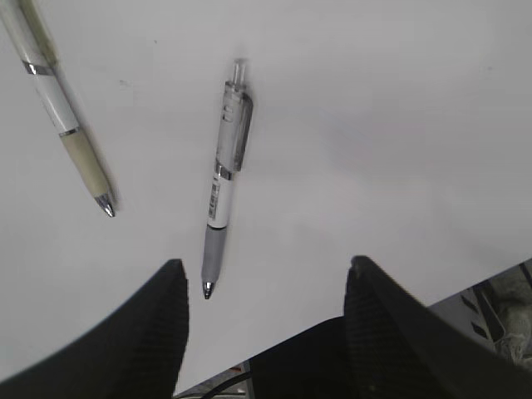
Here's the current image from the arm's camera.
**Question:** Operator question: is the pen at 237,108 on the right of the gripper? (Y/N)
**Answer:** N

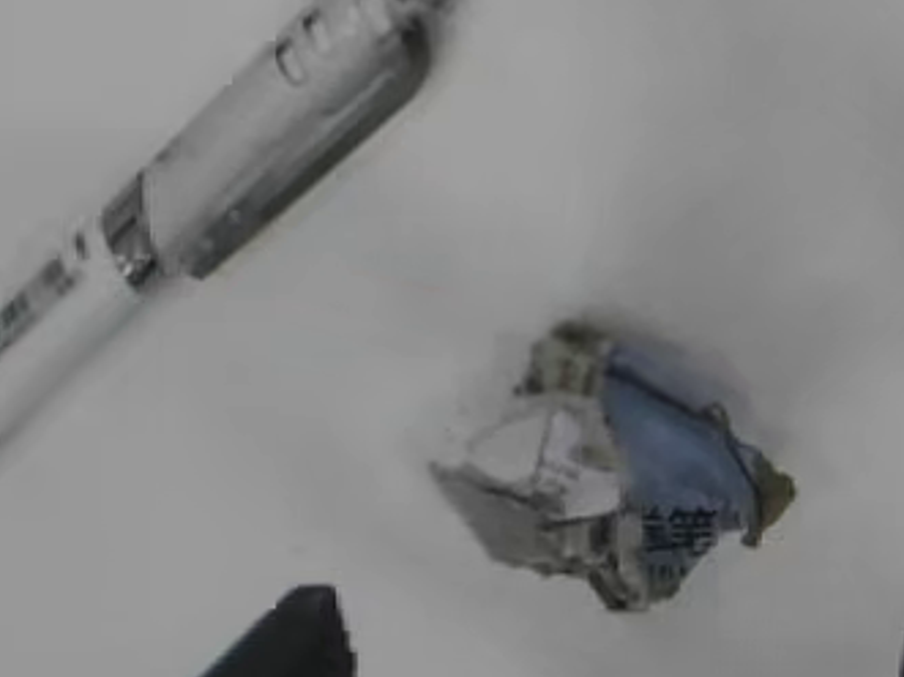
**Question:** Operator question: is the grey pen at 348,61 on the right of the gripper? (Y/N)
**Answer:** N

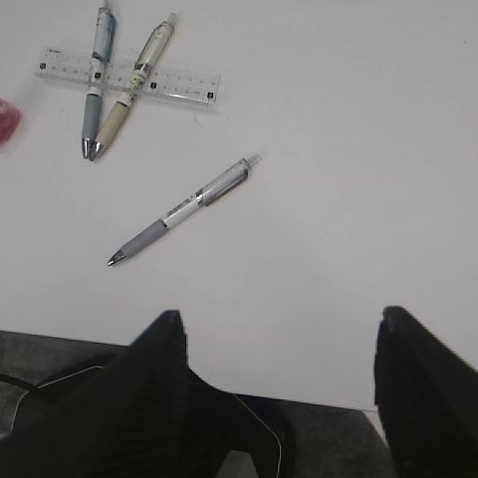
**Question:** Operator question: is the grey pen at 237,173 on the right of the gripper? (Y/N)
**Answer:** N

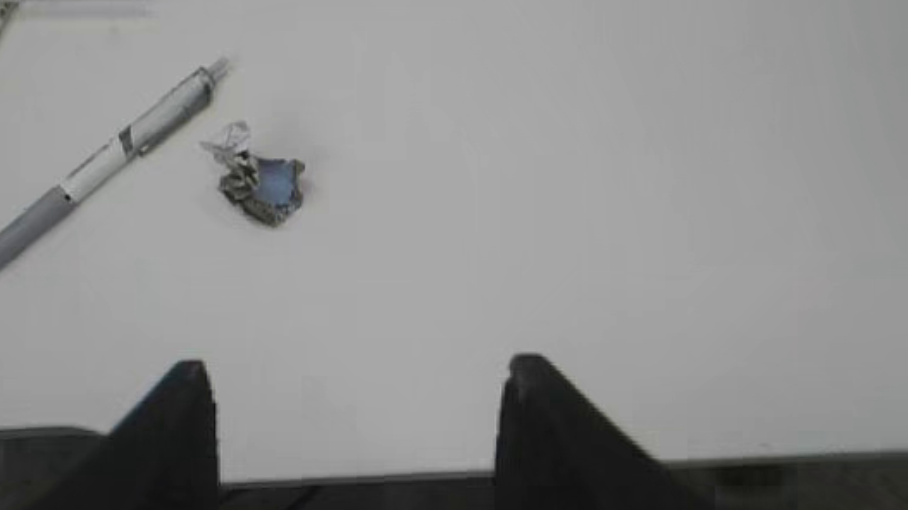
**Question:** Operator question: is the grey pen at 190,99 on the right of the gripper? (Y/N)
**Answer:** N

